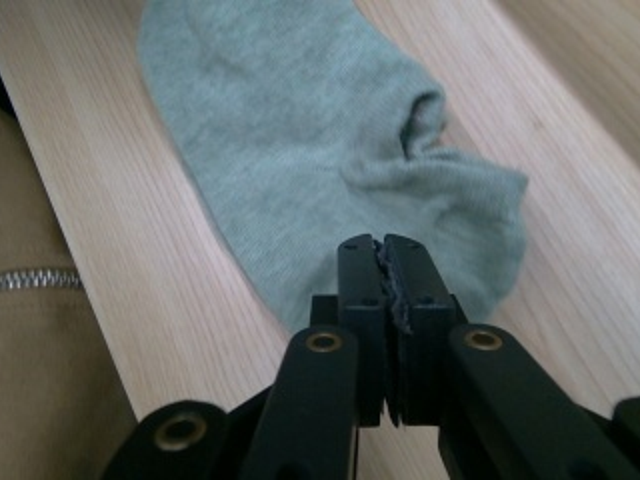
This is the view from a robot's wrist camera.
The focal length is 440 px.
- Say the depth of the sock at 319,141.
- 14.1 centimetres.
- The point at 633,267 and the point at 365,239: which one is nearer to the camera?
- The point at 365,239.
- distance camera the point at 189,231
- 15.2 centimetres.
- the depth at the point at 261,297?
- 14.2 centimetres.
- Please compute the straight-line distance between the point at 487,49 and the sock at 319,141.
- 6.6 centimetres.
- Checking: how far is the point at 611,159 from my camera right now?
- 13.0 centimetres.
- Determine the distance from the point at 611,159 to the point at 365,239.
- 9.0 centimetres.
